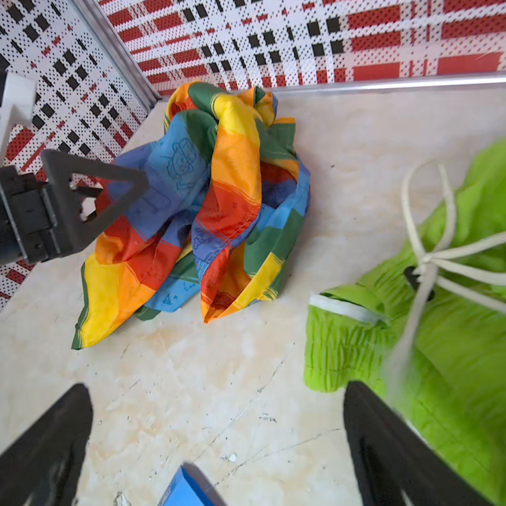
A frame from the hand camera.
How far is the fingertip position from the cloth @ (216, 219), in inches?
From the fingertips, the distance to the cloth @ (216, 219) comes to 10.2 in.
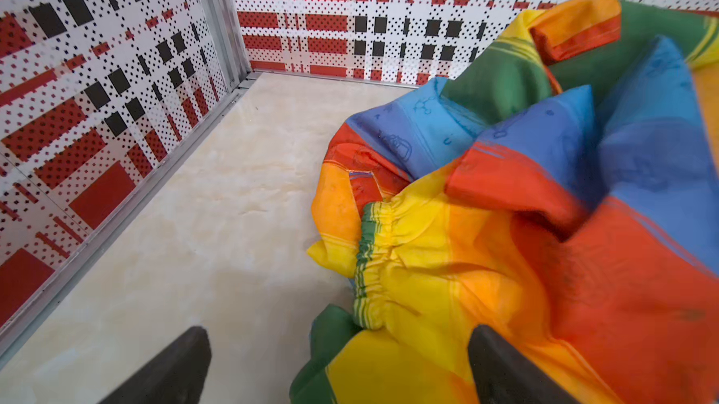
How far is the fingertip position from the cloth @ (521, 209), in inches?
From the fingertips, the distance to the cloth @ (521, 209) comes to 3.9 in.
